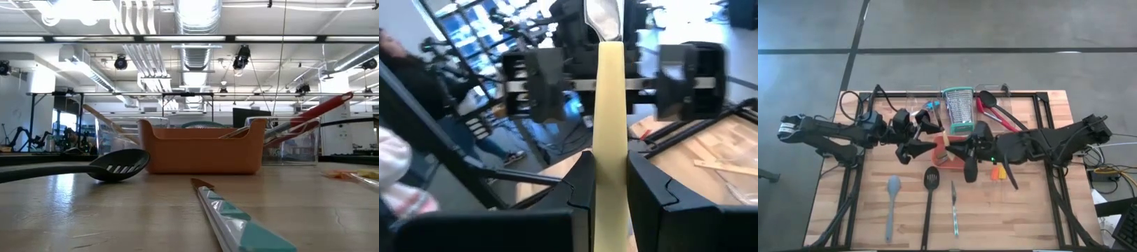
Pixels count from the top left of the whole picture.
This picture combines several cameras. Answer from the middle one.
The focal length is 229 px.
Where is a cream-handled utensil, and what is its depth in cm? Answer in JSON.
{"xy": [610, 126], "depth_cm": 10.3}
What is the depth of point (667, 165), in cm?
62.3
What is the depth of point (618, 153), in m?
0.099
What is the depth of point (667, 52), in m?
0.165
